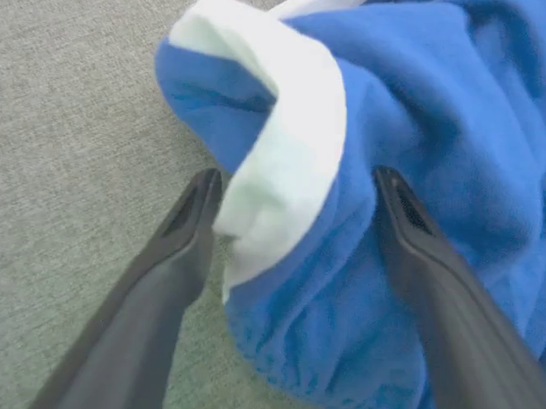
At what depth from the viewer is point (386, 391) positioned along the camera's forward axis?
0.327 ft

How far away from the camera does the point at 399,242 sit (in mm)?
83

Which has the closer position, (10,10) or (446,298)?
(446,298)

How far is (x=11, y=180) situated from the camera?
130 mm

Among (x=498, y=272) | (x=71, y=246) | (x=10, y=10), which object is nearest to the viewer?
(x=498, y=272)

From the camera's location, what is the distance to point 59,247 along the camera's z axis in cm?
12.5

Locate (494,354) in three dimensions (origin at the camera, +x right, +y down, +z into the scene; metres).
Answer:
(0.033, 0.022, 0.062)

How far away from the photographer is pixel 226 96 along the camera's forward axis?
3.65 inches

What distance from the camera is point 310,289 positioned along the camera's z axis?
0.089 meters

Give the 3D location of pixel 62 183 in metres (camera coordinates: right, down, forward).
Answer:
(-0.068, -0.007, 0.131)

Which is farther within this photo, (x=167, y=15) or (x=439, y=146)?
(x=167, y=15)

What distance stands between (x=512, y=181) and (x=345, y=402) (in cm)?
6.6

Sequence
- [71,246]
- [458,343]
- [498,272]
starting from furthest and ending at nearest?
[71,246], [498,272], [458,343]

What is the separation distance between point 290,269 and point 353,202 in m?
0.020

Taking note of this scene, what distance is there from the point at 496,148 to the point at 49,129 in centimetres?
13.5

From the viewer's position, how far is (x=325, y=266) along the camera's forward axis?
0.089 metres

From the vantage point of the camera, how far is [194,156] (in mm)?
138

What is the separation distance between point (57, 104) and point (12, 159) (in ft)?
0.078

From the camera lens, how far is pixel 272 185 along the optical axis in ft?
0.247

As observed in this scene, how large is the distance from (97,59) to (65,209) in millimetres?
58

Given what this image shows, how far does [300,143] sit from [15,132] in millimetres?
111

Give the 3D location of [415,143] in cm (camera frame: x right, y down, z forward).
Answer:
(3.3, -1.5, 9.3)

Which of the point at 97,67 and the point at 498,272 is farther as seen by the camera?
the point at 97,67
